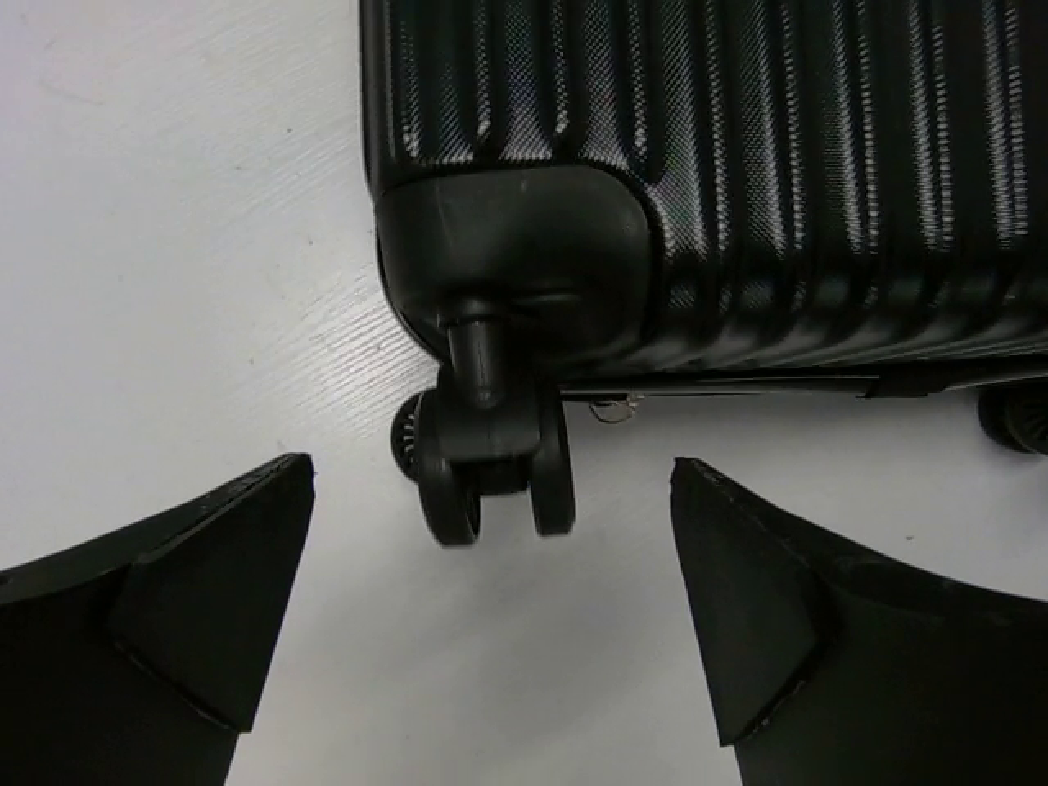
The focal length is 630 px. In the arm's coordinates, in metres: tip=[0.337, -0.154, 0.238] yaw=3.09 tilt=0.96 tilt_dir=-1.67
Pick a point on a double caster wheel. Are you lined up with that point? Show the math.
Double caster wheel: pixel (452, 490)
Going straight down, the gripper lands at: (488, 464)
Offset right in the image ~ -0.011 m
Offset up in the image ~ -0.008 m
Image right, in the arm's axes = (cos(yaw), sin(yaw)) = (cos(3.09), sin(3.09)) = (-0.999, 0.052)
Image up, in the arm's axes = (-sin(yaw), cos(yaw)) = (-0.052, -0.999)
Move = offset right * image right + offset up * image up = -0.011 * (-0.999, 0.052) + (-0.008) * (-0.052, -0.999) = (0.011, 0.007) m
New position = tip + move = (0.337, -0.154) + (0.011, 0.007) = (0.348, -0.147) m
Length of the move = sqrt(0.011**2 + 0.007**2) = 0.013 m
Lined up (within 0.02 m)? 0.013 < 0.02, so yes
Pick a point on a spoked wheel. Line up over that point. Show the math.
Spoked wheel: pixel (551, 465)
Going straight down, the gripper lands at: (488, 464)
Offset right in the image ~ 0.020 m
Offset up in the image ~ 0.000 m
Image right, in the arm's axes = (cos(yaw), sin(yaw)) = (cos(3.09), sin(3.09)) = (-0.999, 0.052)
Image up, in the arm's axes = (-sin(yaw), cos(yaw)) = (-0.052, -0.999)
Move = offset right * image right + offset up * image up = 0.020 * (-0.999, 0.052) + 0.000 * (-0.052, -0.999) = (-0.020, 0.001) m
New position = tip + move = (0.337, -0.154) + (-0.020, 0.001) = (0.317, -0.153) m
Length of the move = sqrt((-0.020)**2 + 0.001**2) = 0.02002 m
Lined up already (within 0.02 m)? 0.02002 >= 0.02, so no
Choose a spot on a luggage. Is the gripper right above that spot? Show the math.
Luggage: pixel (642, 197)
Going straight down, the gripper lands at: (488, 464)
Offset right in the image ~ 0.040 m
Offset up in the image ~ 0.072 m
Image right, in the arm's axes = (cos(yaw), sin(yaw)) = (cos(3.09), sin(3.09)) = (-0.999, 0.052)
Image up, in the arm's axes = (-sin(yaw), cos(yaw)) = (-0.052, -0.999)
Move = offset right * image right + offset up * image up = 0.040 * (-0.999, 0.052) + 0.072 * (-0.052, -0.999) = (-0.044, -0.070) m
New position = tip + move = (0.337, -0.154) + (-0.044, -0.070) = (0.293, -0.224) m
Length of the move = sqrt((-0.044)**2 + (-0.070)**2) = 0.083 m
Lined up (within 0.02 m)? 0.083 >= 0.02, so no
